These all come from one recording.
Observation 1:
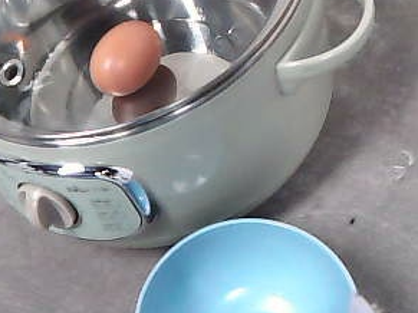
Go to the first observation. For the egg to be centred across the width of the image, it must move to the right.
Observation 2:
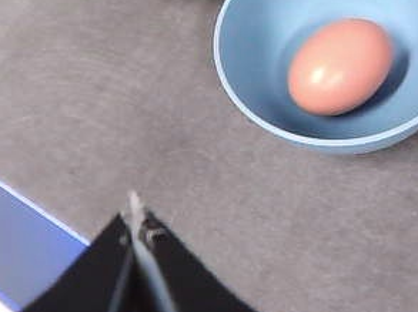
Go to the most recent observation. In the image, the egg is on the right.
